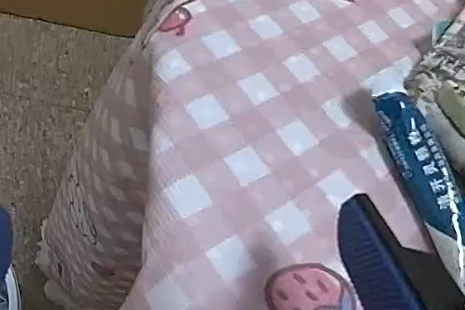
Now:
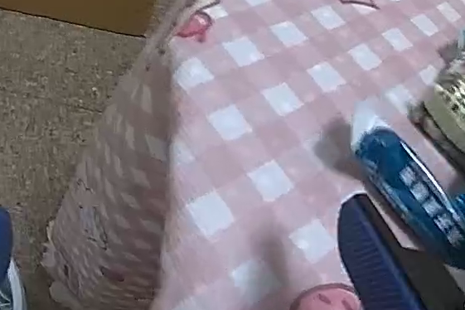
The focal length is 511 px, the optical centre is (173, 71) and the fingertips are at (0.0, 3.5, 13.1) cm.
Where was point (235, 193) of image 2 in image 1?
[213, 178]
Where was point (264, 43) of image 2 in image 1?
[242, 37]
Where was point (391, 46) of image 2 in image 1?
[367, 38]
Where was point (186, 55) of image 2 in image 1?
[167, 48]
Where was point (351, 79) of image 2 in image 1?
[326, 70]
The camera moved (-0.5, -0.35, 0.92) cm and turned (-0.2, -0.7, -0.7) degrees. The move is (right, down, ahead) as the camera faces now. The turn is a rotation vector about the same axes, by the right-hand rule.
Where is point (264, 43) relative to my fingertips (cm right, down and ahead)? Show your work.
In image 1: (242, 37)
Lens distortion: too large to triangulate
Estimated depth: about 19.8 cm
Right of the camera = (x - centre x) * depth / focal length = (264 - 173) * 19.8 / 511 = 3.5 cm
Down from the camera = (y - centre y) * depth / focal length = (43 - 71) * 19.8 / 511 = -1.1 cm
From the fingertips = (right, down, depth) - fingertips = (3.5, -1.1, 19.8) - (0.0, 3.5, 13.1) = (3.5, -4.6, 6.7) cm
If I closed now, would that point be between the fingertips? no
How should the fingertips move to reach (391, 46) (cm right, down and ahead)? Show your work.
In image 1: (367, 38)
Lens distortion: too large to triangulate
Estimated depth: about 20.9 cm
Right of the camera: about 9.6 cm
Down from the camera: about -1.1 cm
From the fingertips = (right, down, depth) - fingertips = (9.6, -1.1, 20.9) - (0.0, 3.5, 13.1) = (9.6, -4.6, 7.8) cm
If I closed now, would that point be between the fingertips? no
